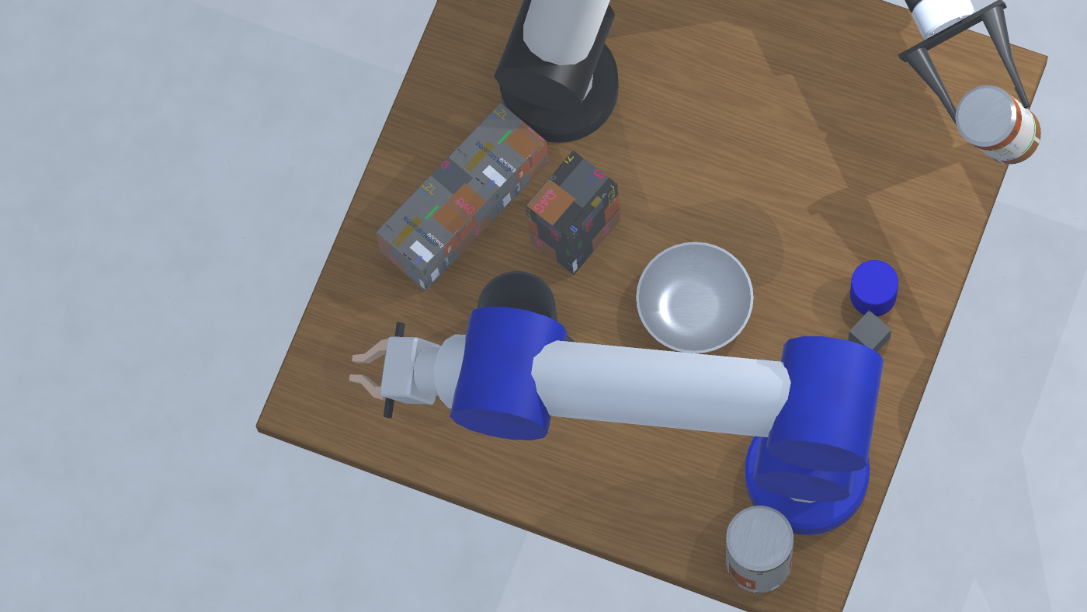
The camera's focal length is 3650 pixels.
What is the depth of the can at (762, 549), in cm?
398.2
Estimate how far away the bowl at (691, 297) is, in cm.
418.5
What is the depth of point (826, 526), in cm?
408.5
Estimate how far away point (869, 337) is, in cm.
414.7
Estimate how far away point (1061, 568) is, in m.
5.010
